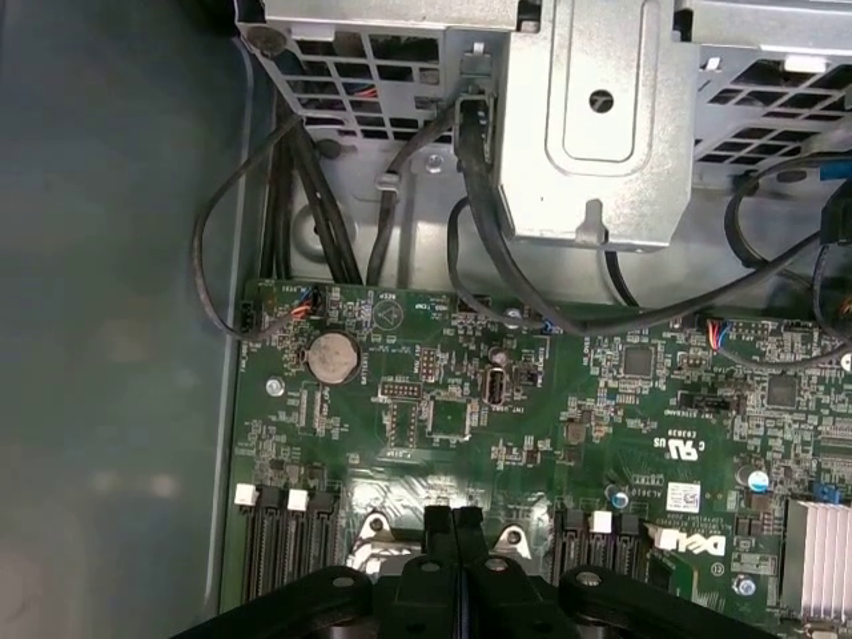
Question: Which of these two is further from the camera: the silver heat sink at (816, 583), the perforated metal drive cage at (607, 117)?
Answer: The silver heat sink.

